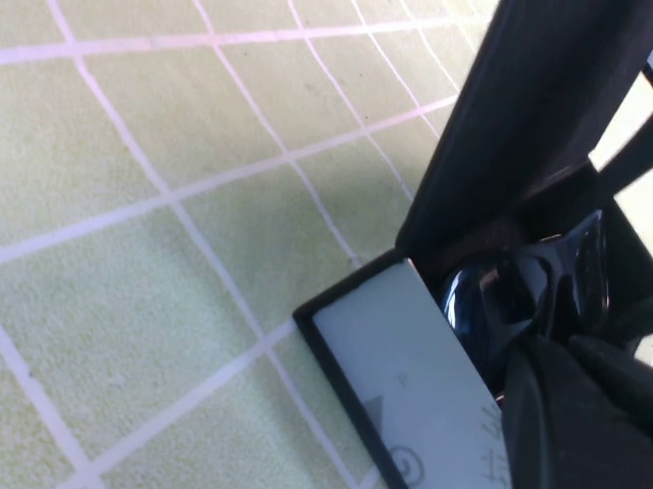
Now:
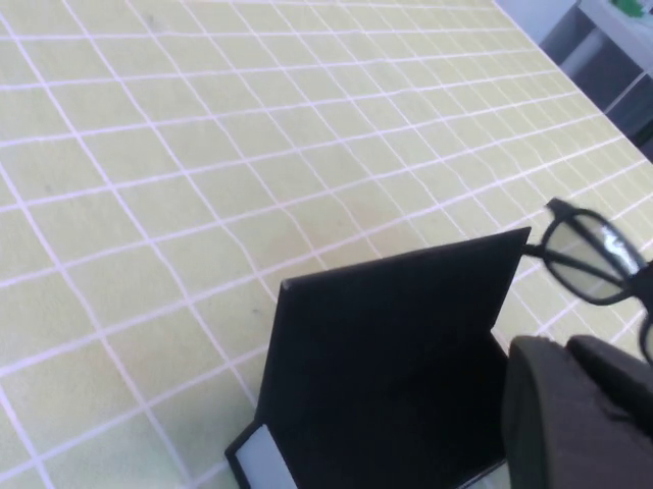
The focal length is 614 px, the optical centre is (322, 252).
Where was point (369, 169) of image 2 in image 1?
out of view
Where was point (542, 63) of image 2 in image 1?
out of view
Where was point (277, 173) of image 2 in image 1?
out of view
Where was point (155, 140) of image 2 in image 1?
out of view
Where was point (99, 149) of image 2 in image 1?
out of view
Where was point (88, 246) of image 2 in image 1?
out of view
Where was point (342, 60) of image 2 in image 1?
out of view
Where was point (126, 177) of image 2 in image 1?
out of view
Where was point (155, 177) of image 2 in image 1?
out of view
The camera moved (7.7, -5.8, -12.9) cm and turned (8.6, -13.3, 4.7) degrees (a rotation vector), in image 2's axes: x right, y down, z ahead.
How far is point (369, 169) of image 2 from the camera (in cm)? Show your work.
Match in image 1: out of view, so can't triangulate
Estimated depth ≈ 48.6 cm
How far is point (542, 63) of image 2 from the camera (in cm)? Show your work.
Match in image 1: out of view, so can't triangulate
Estimated depth ≈ 81.2 cm
